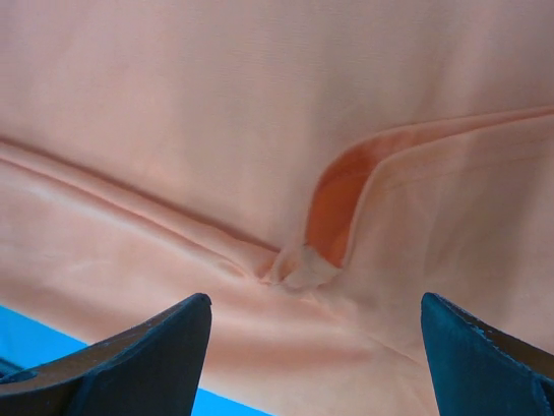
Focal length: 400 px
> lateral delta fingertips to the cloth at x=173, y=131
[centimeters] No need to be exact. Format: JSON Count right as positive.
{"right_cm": -6}
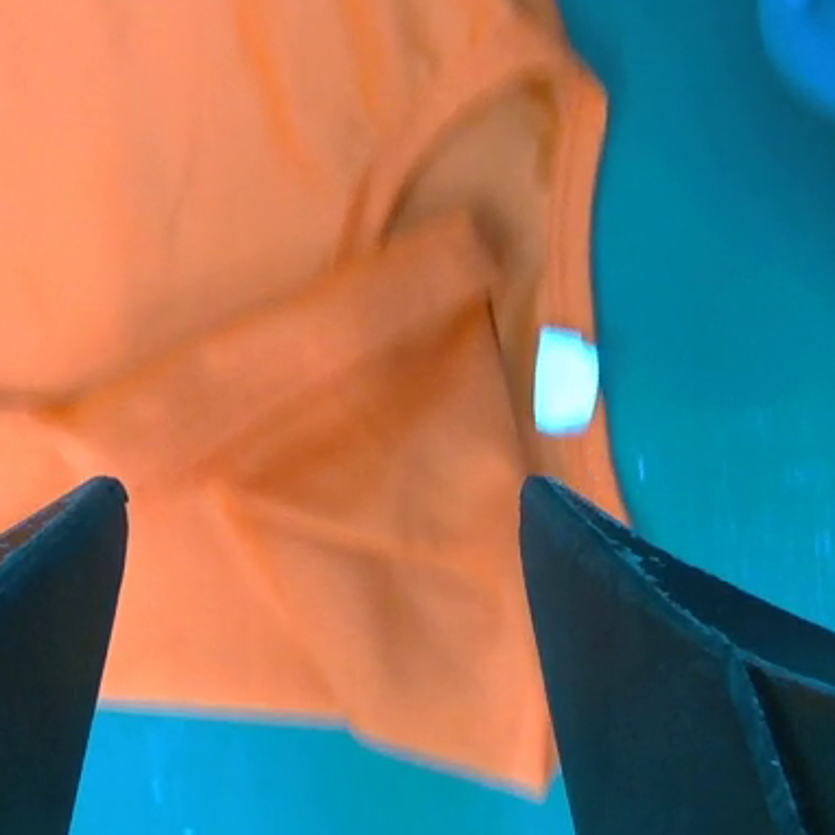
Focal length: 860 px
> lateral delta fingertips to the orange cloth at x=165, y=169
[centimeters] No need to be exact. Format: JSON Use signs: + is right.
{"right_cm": -6}
